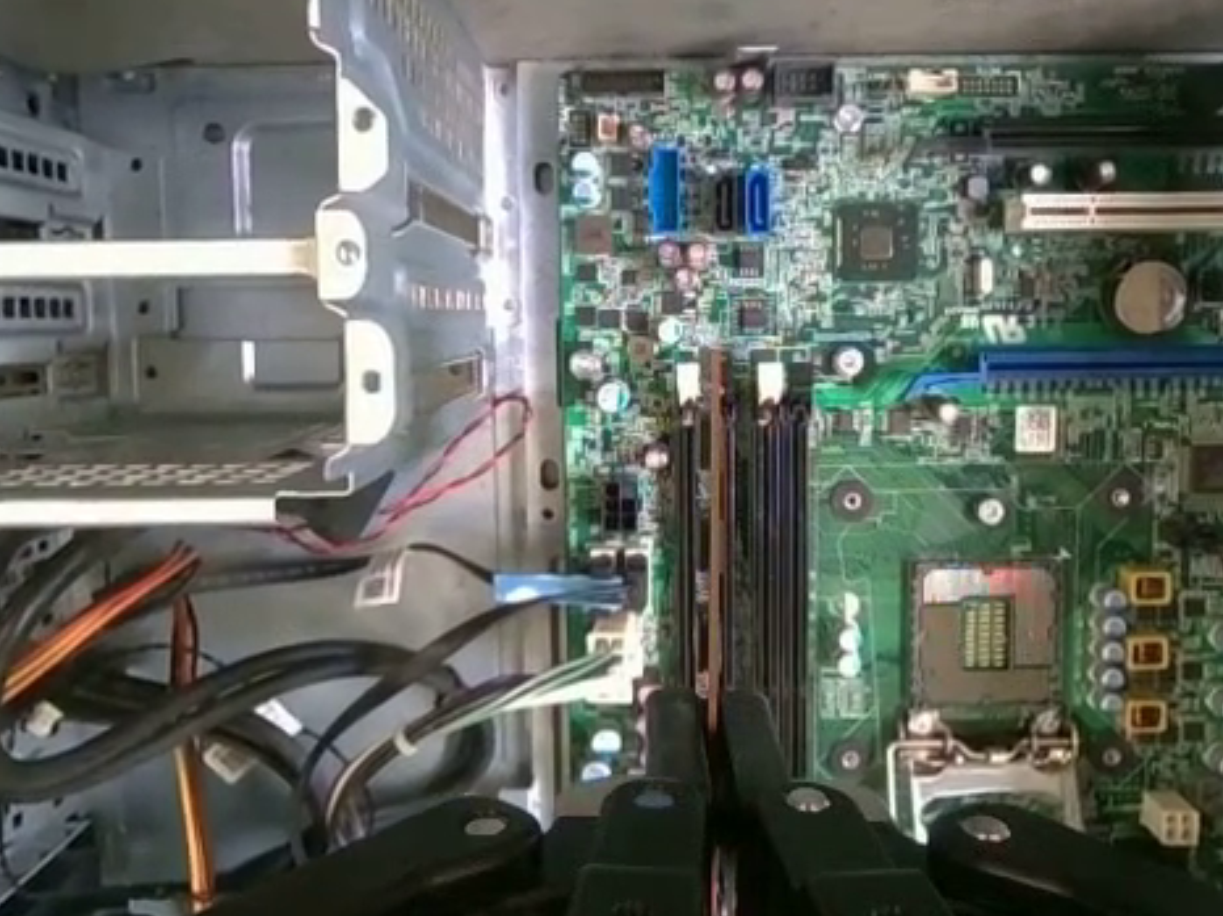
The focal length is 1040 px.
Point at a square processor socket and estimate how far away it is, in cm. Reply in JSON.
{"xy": [985, 618], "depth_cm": 29.3}
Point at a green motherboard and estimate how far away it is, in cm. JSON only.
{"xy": [980, 374], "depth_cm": 28.5}
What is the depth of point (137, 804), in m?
0.32
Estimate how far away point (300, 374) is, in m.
0.30
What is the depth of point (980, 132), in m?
0.28
